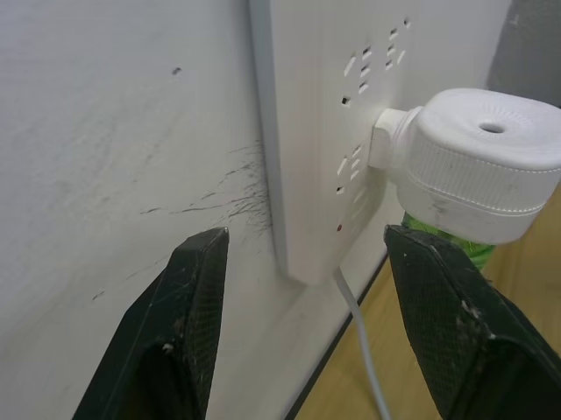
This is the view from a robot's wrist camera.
Q1. Which is further into the scene, pixel [143, 20] or pixel [457, 206]? Tell me briefly.
A1. Farther: pixel [457, 206]

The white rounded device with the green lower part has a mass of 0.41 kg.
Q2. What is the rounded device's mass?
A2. 0.41 kg

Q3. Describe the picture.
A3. Two black gripper fingers reach toward a white rounded device with a green lower part, attached to a slotted white panel on a scuffed pale wall.

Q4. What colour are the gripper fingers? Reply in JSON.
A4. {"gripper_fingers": "black"}

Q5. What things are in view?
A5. A white slotted panel, a white rounded device with a green lower part, a thin cable, a scuffed wall and two black gripper fingers.

